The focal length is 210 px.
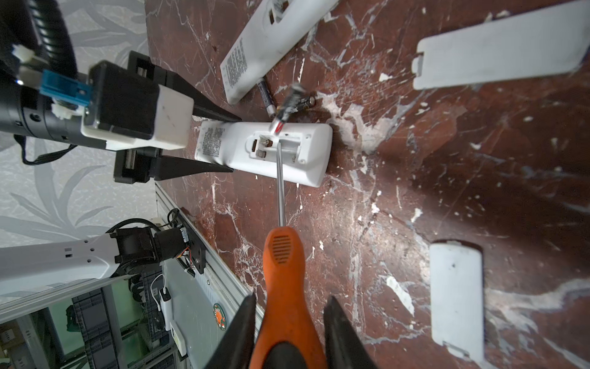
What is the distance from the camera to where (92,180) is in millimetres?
612

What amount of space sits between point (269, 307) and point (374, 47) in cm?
16.2

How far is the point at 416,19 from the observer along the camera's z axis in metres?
0.125

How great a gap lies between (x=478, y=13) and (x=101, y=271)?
54.1 centimetres

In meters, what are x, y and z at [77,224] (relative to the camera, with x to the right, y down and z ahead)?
(-0.628, 0.107, 0.621)

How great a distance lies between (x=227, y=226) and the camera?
0.352 m

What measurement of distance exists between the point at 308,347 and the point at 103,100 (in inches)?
5.15

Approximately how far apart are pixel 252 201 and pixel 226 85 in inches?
5.57

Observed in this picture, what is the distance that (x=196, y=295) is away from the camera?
1.737 feet

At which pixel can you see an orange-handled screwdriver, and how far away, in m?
[284,265], 0.090 m

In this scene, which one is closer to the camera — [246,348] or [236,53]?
[246,348]

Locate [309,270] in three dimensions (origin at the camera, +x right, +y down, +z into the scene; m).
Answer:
(0.023, 0.084, 0.222)

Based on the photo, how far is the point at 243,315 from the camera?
7.8cm

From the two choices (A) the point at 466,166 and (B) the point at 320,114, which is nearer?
(A) the point at 466,166

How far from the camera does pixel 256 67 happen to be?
21.2 cm

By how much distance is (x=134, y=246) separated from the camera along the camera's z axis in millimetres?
410

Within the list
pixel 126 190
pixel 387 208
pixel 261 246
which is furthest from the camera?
pixel 126 190

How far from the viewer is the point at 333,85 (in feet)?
0.560
